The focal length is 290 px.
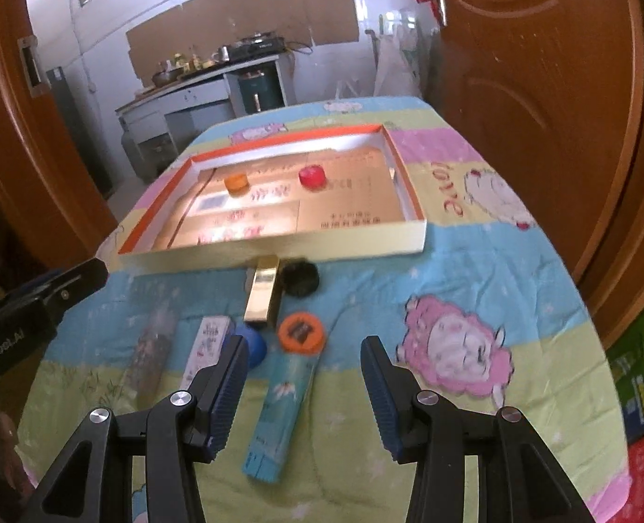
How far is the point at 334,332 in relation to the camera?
191 millimetres

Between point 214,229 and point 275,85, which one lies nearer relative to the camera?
point 214,229

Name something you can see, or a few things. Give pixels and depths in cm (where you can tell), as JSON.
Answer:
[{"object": "white box", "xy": [207, 349], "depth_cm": 18.3}, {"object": "black cap", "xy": [299, 277], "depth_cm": 21.8}, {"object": "orange cap", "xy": [236, 182], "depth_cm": 34.1}, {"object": "blue cap", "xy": [253, 347]}, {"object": "teal tube box", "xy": [282, 408], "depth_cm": 14.8}, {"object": "dark patterned box", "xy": [151, 354], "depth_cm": 17.9}]

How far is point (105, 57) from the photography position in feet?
4.873

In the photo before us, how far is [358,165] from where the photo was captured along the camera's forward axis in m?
0.341

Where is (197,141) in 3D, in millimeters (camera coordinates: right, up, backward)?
(-279, 274, -574)

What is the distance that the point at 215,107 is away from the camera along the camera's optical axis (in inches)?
68.42

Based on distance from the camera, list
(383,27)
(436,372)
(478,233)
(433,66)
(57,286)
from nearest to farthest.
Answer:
(57,286) < (436,372) < (478,233) < (433,66) < (383,27)

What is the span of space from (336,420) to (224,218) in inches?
9.48

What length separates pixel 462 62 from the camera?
683mm

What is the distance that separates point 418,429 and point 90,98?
313.1 centimetres

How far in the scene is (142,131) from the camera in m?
1.592

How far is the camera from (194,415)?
69 mm

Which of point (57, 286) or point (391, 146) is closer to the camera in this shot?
point (57, 286)

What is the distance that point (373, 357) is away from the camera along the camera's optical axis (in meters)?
0.101

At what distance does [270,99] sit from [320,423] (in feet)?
6.013

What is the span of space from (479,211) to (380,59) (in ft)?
5.023

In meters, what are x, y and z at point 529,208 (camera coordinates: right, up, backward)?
(0.501, 0.130, -0.558)
